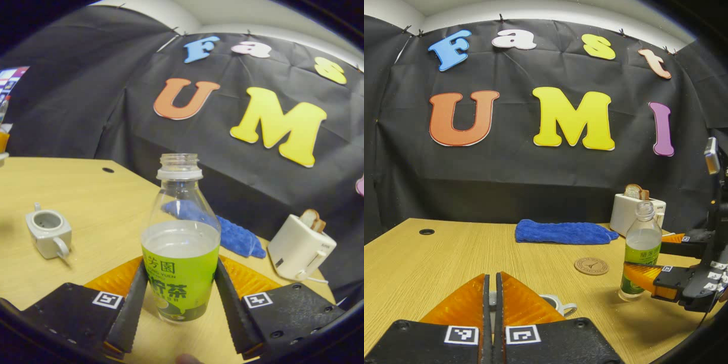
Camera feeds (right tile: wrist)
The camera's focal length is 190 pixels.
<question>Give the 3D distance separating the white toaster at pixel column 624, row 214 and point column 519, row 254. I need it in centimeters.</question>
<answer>About 41.5 centimeters.</answer>
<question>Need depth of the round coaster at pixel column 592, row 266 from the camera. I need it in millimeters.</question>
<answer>413 millimeters, roughly.</answer>
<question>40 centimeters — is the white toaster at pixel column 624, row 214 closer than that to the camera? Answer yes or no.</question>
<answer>no</answer>
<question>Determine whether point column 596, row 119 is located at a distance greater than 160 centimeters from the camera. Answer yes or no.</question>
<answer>no</answer>
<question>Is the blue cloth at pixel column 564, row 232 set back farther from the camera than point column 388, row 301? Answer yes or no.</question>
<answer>yes</answer>
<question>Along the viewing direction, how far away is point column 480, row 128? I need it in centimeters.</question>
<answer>Depth: 69.8 centimeters.</answer>
